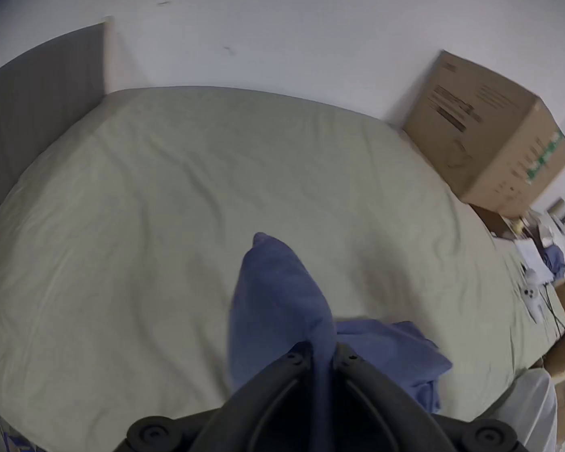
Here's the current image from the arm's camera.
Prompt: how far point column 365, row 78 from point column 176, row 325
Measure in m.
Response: Straight line: 1.143 meters.

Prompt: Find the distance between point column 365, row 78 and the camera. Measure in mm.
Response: The depth is 886 millimeters.

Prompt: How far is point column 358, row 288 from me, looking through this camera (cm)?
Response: Close to 34.0 centimeters.

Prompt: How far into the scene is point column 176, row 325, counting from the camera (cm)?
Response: Roughly 25.8 centimeters.

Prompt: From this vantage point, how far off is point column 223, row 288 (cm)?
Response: Close to 30.4 centimeters.

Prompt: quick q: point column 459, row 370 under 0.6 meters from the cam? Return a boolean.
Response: true

